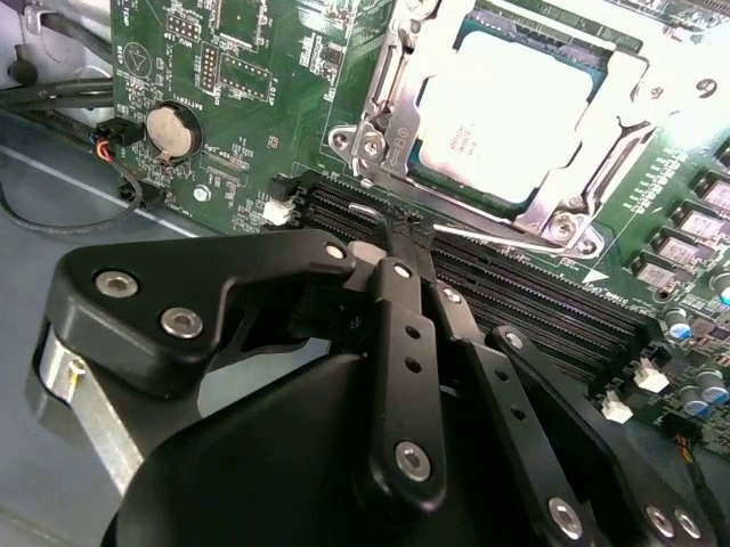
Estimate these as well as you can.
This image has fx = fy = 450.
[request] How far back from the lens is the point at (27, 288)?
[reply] 0.15 m
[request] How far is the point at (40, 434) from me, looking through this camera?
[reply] 0.12 m
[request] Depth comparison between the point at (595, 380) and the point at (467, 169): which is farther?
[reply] the point at (595, 380)
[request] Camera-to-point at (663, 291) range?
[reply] 0.16 m
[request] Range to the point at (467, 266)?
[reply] 0.17 m
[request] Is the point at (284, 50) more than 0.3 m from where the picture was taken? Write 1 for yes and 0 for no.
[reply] 0
